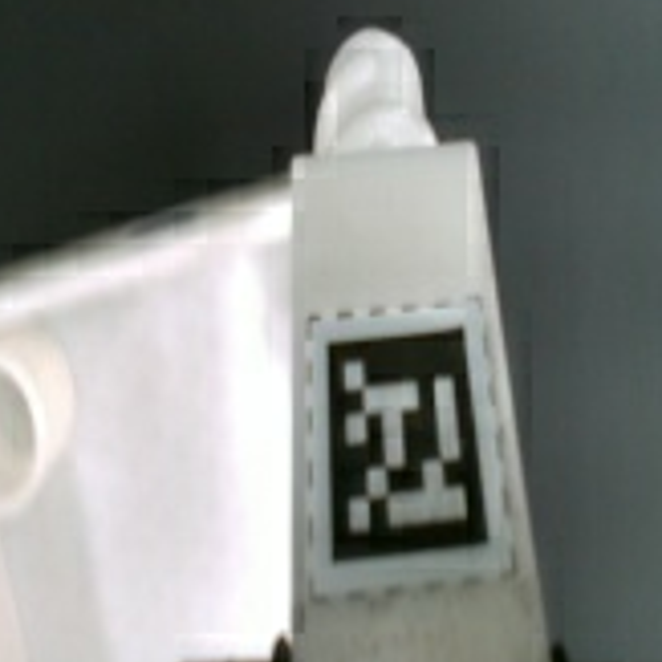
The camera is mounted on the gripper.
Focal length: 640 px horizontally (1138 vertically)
For the log: distance between the point seen at x=99, y=448 and point x=99, y=521?
1.6 cm
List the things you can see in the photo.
There is a pale tapered piece with a rounded tip and a black-and-white square marker on it, a bright white surface, a round pale ring-shaped part, and a dark grey background.
What's the range from the camera to the point seen at x=99, y=448?
24.1 cm
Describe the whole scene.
A pale tapered piece with a rounded white tip stands in the foreground, carrying a printed black-and-white marker. To its left is a bright white object with a round, pale, ring-like part at the edge of the view. The background is plain dark grey, and the image is rather blurry.
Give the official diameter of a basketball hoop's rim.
A standard basketball rim has an inside diameter of 18 inches, or about 46 cm.
What's the depth to point x=136, y=582?
24.8 cm
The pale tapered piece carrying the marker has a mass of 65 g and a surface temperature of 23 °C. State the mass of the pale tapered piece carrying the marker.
Its mass is 65 g.
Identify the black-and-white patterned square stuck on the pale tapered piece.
It is a printed fiducial marker, like the tags cameras use for tracking.
